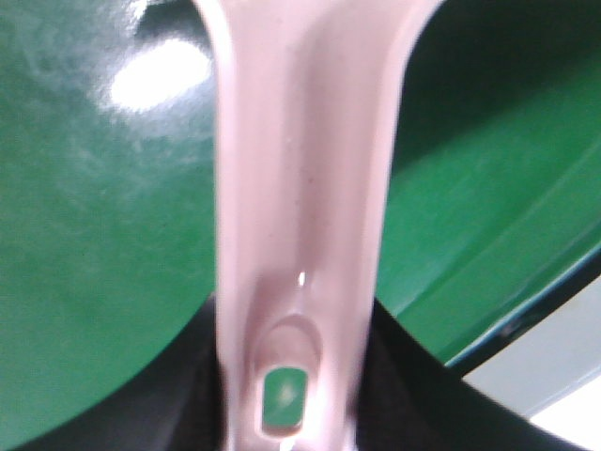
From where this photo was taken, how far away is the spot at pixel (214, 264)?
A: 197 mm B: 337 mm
A
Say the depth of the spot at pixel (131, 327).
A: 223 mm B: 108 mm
A
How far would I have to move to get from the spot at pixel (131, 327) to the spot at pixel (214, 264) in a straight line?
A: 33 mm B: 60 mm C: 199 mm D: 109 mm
B
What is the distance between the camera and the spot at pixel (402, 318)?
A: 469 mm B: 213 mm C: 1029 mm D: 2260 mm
B
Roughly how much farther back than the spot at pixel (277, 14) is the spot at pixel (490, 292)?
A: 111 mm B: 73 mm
A
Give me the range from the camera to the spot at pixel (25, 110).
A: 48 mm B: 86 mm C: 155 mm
C
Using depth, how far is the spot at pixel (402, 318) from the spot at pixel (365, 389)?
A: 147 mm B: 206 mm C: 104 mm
A
